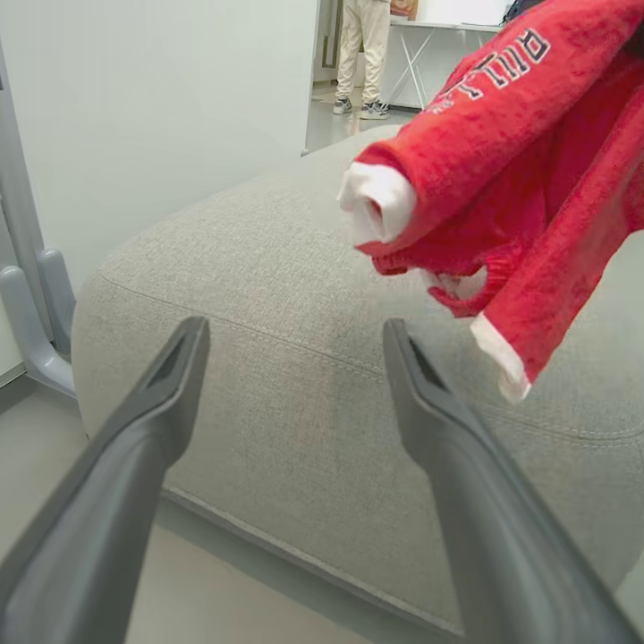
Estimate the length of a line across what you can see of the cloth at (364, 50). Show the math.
Real size ~ 33.5 cm
Edge pixels: (340, 49), (384, 52)
Apparent size = sqrt((384 - 340)**2 + (52 - 49)**2) = 44 px
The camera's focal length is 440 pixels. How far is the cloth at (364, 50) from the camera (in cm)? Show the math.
Distance = focal length * real size / apparent size = 440 * 33.5 / 44 = 335.0 cm
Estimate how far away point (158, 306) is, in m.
0.397
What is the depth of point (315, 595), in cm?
48.8
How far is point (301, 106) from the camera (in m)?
1.305
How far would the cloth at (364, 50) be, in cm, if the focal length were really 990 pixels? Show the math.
Distance = focal length * real size / apparent size = 990 * 33.5 / 44 = 753.8 cm
